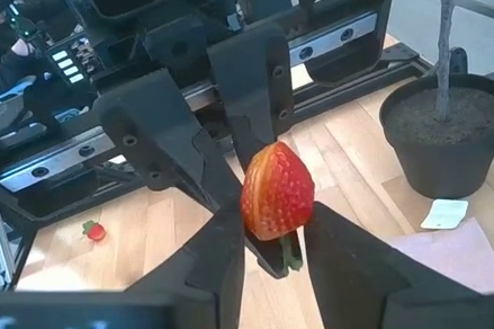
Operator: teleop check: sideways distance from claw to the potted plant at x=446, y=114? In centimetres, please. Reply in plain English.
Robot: Just about 19 cm right.
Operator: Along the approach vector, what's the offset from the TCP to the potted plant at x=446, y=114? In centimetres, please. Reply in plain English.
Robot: That'd be 26 cm.
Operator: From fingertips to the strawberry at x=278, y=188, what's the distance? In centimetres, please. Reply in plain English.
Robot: The gap is 2 cm.
